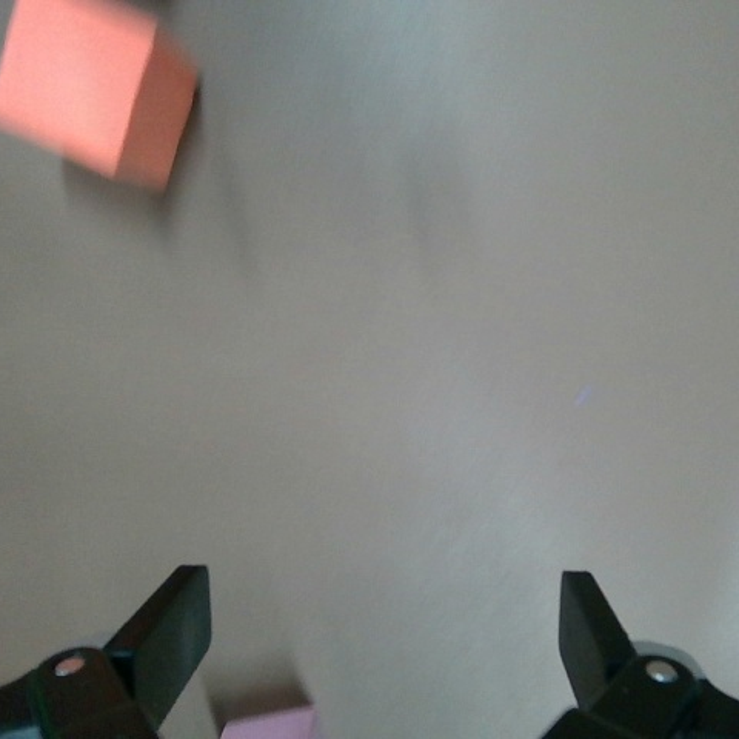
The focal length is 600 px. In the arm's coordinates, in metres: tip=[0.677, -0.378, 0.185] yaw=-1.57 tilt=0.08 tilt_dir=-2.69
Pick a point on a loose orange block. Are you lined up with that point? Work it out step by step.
Loose orange block: pixel (94, 100)
Where the gripper would land: (395, 430)
Error right in the image ≈ -0.129 m
Error up in the image ≈ 0.170 m
Image right, in the arm's axes = (cos(yaw), sin(yaw)) = (cos(-1.57), sin(-1.57)) = (0.001, -1.000)
Image up, in the arm's axes = (-sin(yaw), cos(yaw)) = (1.000, 0.001)
Move = error right × image right + error up × image up = -0.129 × (0.001, -1.000) + 0.170 × (1.000, 0.001) = (0.170, 0.129) m
New position = tip + move = (0.677, -0.378) + (0.170, 0.129) = (0.847, -0.249) m
Length of the move = √(0.170² + 0.129²) = 0.213 m
Lined up (within 0.02 m)? 0.213 ≥ 0.02, so no
